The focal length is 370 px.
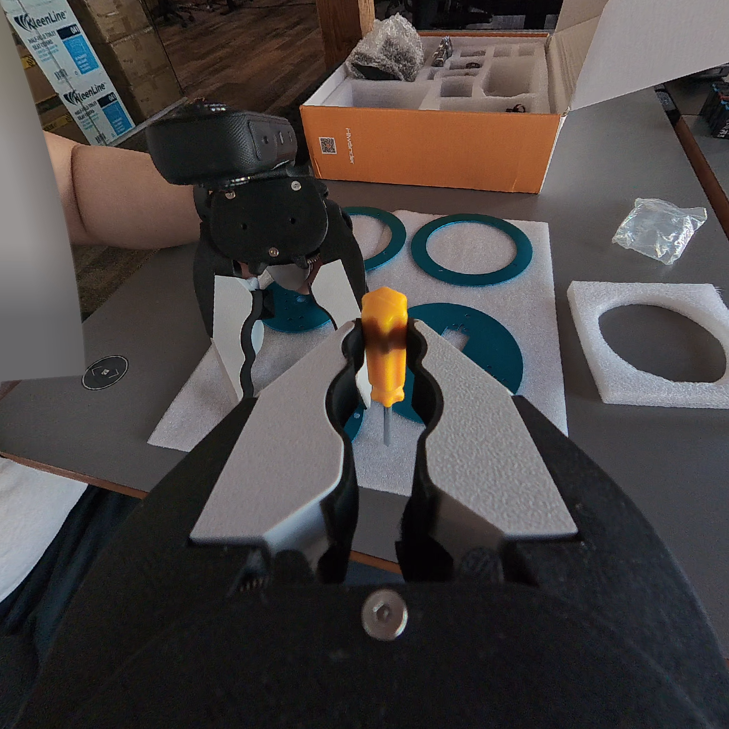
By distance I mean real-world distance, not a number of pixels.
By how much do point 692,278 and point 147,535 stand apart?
1.423ft

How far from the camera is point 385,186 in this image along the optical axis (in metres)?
0.467

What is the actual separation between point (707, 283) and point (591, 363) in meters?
0.162

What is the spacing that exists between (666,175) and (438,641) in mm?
584

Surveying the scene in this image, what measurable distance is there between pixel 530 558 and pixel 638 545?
0.019m

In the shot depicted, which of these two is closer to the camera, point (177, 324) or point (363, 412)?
point (363, 412)

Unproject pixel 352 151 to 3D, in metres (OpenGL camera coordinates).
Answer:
(-0.013, 0.259, -0.449)

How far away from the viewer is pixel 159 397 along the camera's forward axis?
302 mm

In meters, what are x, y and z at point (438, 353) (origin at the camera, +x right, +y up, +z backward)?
(0.022, 0.003, -0.110)

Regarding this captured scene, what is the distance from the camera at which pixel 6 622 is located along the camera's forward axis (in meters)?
0.328

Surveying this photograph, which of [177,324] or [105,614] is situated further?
[177,324]

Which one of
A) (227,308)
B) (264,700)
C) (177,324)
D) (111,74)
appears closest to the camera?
(264,700)

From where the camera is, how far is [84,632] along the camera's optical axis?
5.6 cm

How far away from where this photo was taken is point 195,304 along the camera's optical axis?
36.5cm

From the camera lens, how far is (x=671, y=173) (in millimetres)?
427

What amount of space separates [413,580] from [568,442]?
0.164m

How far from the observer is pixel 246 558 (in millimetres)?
63

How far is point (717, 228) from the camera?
356 millimetres

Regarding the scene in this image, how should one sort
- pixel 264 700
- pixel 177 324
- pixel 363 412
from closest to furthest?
pixel 264 700 → pixel 363 412 → pixel 177 324

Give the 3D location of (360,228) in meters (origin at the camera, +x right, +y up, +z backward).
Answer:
(-0.003, 0.151, -0.409)

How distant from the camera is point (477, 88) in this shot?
1.521ft

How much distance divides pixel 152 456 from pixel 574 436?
0.287 m
